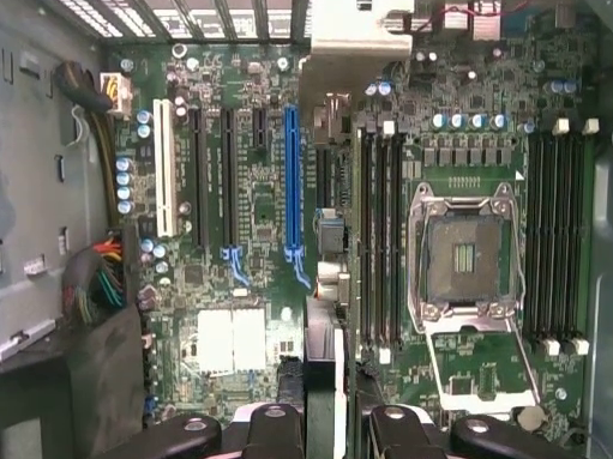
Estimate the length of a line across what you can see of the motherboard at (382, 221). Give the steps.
True span ≈ 31.6 cm
Endpoints: (122, 215), (588, 227)
Span in pixels = √((588 - 122)² + (227 - 215)²) = 466 px
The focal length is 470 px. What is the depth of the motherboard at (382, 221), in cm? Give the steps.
Distance = focal length · true span / span in pixels = 470 · 31.6 / 466 = 31.9 cm
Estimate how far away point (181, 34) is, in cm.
28.9
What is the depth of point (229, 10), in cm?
25.0
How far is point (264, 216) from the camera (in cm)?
31.4
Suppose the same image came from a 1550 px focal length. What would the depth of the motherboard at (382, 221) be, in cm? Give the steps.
Distance = focal length · true span / span in pixels = 1550 · 31.6 / 466 = 105.1 cm
